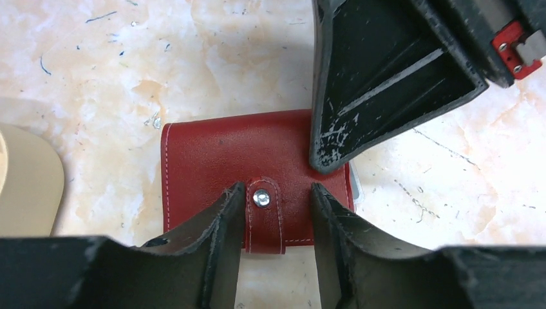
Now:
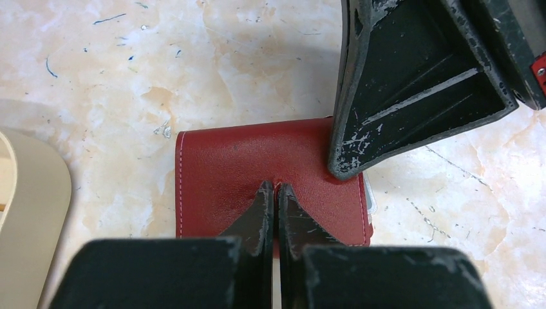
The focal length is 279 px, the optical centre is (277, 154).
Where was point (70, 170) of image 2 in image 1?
[63, 163]
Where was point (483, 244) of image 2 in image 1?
[472, 223]
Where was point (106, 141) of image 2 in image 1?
[98, 134]
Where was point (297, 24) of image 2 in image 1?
[283, 15]
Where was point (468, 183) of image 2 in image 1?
[456, 163]
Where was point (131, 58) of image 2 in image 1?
[121, 53]
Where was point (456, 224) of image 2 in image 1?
[445, 204]
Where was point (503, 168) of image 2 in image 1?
[491, 148]
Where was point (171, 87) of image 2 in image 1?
[161, 80]
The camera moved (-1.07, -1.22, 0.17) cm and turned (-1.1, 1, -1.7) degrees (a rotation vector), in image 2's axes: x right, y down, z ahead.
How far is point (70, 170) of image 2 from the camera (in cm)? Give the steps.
Same point in image 1: (63, 163)
Lens distortion: small
With the camera's turn undone = (63, 163) rotated by (1.1, -1, 1.7) degrees = (55, 151)
Disparity in y = 151 − 170 = -19 px
Pixels from centre = 151 − 154 = -3 px
Depth = (focal length × move down − pixels from centre × move ahead) ÷ disparity = (279 × (-1.22) − (-3) × 0.17) ÷ (-19) = (-340.38 − (-0.51)) ÷ (-19) = -339.87 ÷ (-19) = 17.9 cm
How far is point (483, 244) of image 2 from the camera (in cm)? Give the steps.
Same point in image 1: (472, 223)
Lens distortion: small
With the camera's turn undone = (472, 223) rotated by (1.1, -1, 1.7) degrees = (462, 222)
Disparity in y = 222 − 244 = -22 px
Pixels from centre = 222 − 154 = 68 px
Depth = (focal length × move down − pixels from centre × move ahead) ÷ disparity = (279 × (-1.22) − 68 × 0.17) ÷ (-22) = (-340.38 − 11.56) ÷ (-22) = -351.94 ÷ (-22) = 16.0 cm
